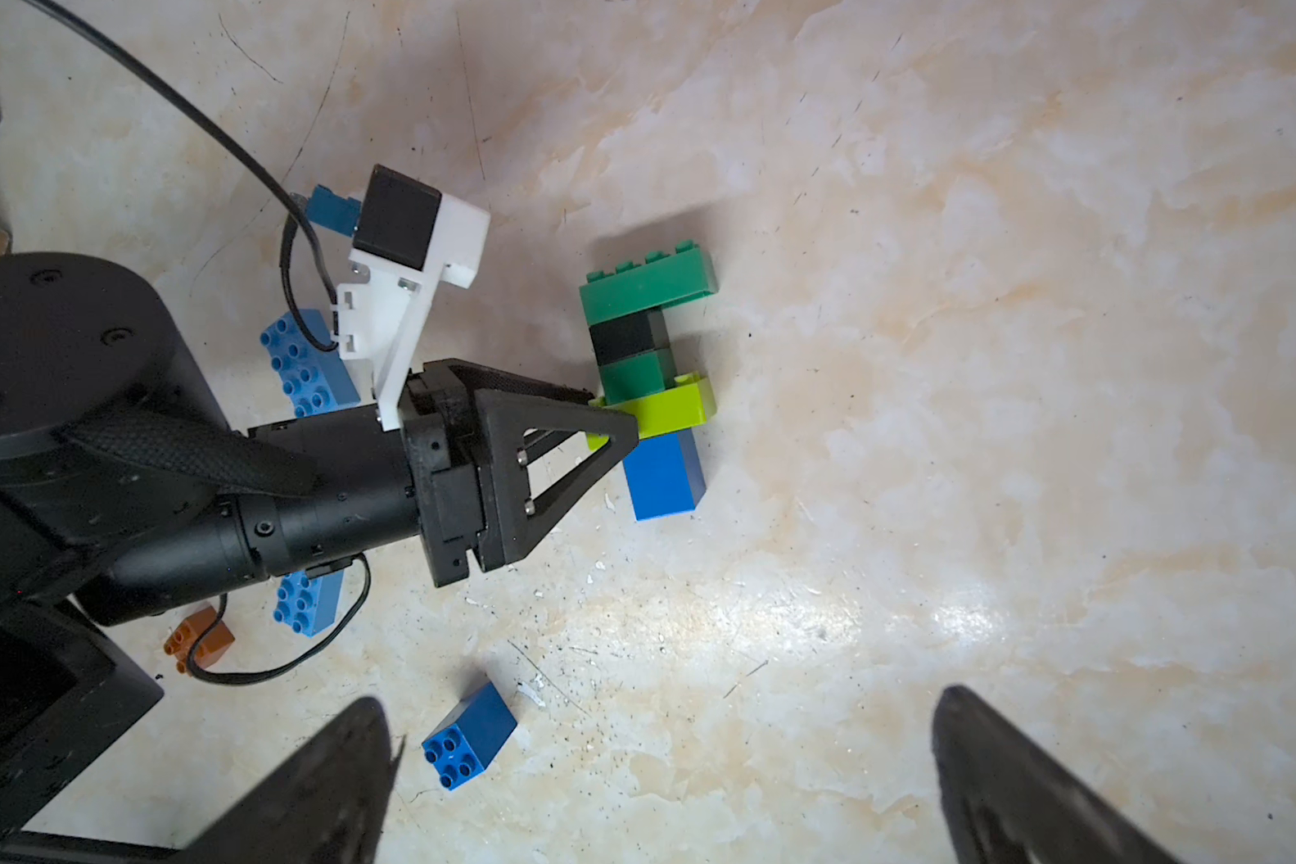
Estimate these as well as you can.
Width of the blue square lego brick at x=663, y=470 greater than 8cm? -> no
